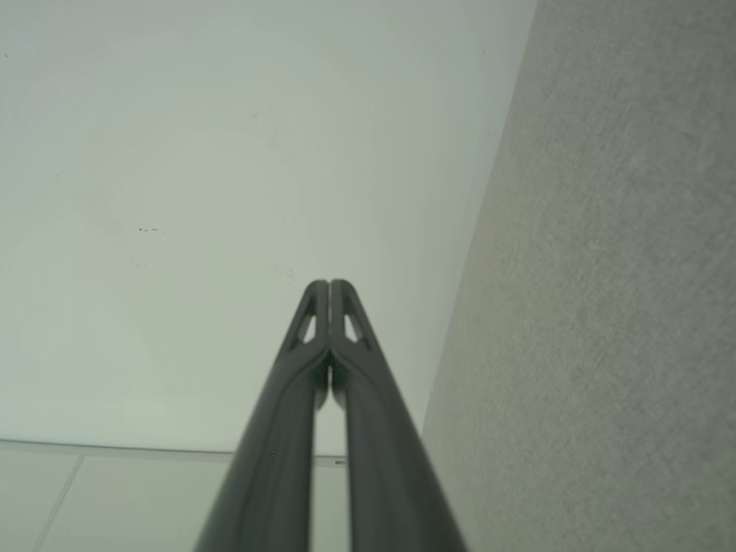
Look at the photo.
[INFO] the spot at 163,291 distance from lens: 63 cm
[INFO] the spot at 307,18 z distance from camera: 48 cm
[INFO] farther one between the spot at 313,30 and the spot at 248,228: the spot at 248,228
[INFO] depth of the spot at 519,467: 30 cm
[INFO] the spot at 307,18 → the spot at 677,253 length: 49 cm
[INFO] the spot at 313,152 distance from viewpoint: 56 cm
